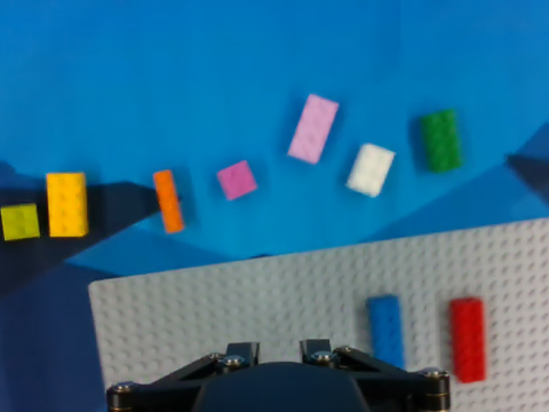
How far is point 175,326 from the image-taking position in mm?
290

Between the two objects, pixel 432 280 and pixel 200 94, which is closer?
pixel 200 94

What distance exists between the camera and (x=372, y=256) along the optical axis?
11.57 inches

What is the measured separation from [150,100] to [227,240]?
8.5 cm

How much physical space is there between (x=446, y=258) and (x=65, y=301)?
0.21m

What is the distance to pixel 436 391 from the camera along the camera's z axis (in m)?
0.13

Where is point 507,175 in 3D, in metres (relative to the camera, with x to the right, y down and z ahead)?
(0.133, -0.017, 0.294)

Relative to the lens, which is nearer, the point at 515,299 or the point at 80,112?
the point at 80,112

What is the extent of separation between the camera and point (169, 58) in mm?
270

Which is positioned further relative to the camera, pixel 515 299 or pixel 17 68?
pixel 515 299

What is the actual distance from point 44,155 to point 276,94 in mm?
125

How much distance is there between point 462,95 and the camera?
0.28 metres

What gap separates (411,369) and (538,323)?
8.1 cm

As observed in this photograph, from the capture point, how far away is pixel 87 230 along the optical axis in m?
0.28

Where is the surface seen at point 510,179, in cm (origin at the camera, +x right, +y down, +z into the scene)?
(13.5, -1.5, 29.4)

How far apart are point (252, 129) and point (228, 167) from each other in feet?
0.08

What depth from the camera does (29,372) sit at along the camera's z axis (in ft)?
0.94

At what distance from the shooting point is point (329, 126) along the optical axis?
10.74 inches

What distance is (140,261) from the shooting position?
0.28 m

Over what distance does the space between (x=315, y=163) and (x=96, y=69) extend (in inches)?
4.81

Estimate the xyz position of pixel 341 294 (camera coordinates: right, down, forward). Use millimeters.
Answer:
(38, 51, 295)
